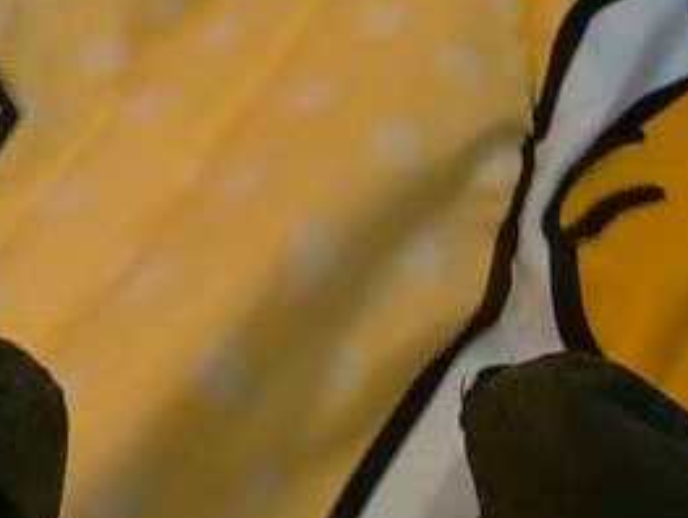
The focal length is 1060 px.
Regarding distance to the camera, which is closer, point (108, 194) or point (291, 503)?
point (291, 503)

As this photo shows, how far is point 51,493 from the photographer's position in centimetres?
8.9

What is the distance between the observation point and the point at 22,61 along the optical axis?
257 millimetres

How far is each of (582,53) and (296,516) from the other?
0.125 m

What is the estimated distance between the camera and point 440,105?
23.7 cm

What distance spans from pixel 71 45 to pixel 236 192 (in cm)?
7.3

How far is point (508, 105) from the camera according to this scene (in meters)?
0.239

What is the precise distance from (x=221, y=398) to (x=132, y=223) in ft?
0.160

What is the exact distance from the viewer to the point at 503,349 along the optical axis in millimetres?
202

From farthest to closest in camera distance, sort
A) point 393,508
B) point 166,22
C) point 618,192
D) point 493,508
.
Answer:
point 166,22
point 618,192
point 393,508
point 493,508

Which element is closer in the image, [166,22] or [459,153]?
[459,153]

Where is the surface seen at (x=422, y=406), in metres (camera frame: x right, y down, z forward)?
(0.014, 0.027, 0.197)

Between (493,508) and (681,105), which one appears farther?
(681,105)

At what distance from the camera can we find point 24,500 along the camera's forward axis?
3.11 inches

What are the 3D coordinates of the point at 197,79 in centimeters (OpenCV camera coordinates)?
(-3.5, -4.2, 25.0)

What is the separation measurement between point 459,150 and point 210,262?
5.9cm

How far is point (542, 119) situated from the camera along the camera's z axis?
0.773 feet

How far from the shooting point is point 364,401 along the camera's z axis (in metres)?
0.197

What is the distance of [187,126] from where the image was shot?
0.784 feet

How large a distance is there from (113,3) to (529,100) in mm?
108

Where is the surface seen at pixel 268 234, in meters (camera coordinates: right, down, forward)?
(-0.015, -0.005, 0.211)

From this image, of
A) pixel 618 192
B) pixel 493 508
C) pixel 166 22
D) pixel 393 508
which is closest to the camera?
pixel 493 508
